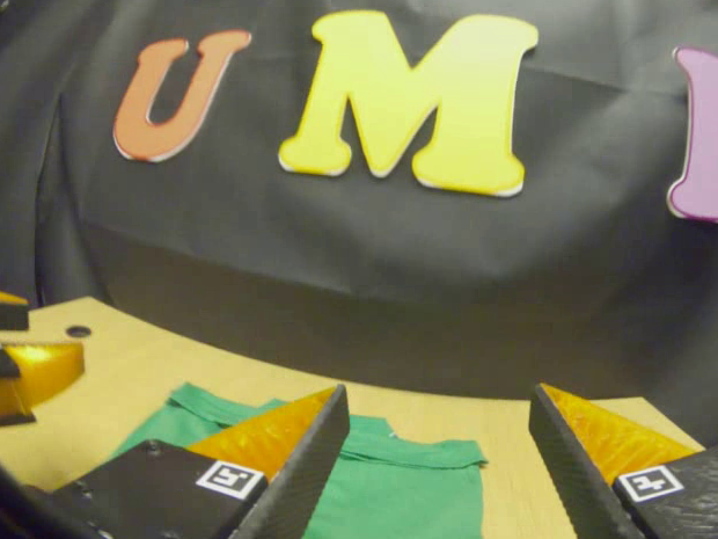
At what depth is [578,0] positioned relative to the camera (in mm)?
372

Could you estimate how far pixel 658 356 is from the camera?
0.439m

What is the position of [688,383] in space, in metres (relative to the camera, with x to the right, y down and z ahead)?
(0.530, 0.248, 0.412)

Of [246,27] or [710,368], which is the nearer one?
[710,368]

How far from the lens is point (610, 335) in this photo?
44.9 cm

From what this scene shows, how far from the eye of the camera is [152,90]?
0.589 metres

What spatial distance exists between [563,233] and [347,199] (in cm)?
29.4

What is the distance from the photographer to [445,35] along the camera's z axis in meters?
0.440

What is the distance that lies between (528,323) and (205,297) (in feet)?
1.655

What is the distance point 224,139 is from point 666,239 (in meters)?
0.698

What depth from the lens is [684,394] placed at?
415 mm

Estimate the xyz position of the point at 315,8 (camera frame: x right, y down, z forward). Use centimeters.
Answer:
(-11.1, -50.5, 49.7)

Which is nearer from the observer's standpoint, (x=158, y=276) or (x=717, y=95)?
(x=717, y=95)

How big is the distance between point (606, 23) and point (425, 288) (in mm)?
564

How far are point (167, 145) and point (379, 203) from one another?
16.57 inches

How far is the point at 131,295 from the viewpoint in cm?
64.5

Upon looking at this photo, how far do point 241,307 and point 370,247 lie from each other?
0.790 ft

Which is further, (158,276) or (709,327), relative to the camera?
(158,276)

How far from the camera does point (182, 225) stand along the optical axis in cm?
56.8

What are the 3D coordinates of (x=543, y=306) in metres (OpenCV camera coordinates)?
(0.247, 0.063, 0.457)

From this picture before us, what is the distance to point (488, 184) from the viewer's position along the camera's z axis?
1.463 ft
